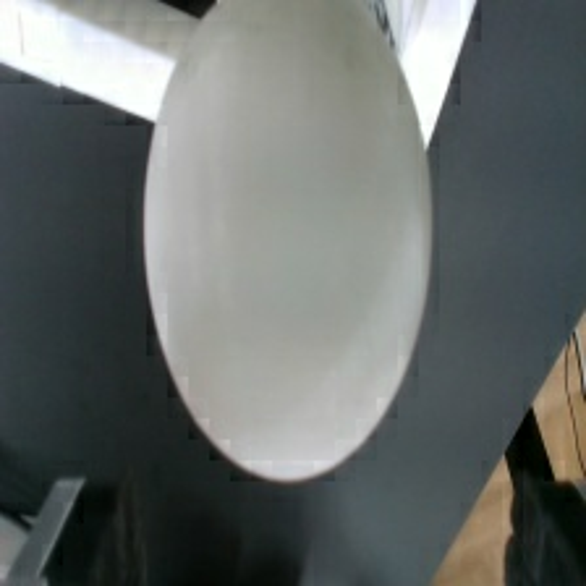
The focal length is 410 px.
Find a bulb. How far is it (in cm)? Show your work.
Pixel: (289, 207)
Edges: (145, 240), (430, 240)
Size in pixels = 430 − 145 = 285 px
True size ≈ 5.5 cm
Depth = focal length × true size ÷ size in pixels = 410 × 5.5 ÷ 285 = 7.9 cm
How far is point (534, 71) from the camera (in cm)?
22.2
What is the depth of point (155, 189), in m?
0.079
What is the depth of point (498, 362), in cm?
31.1
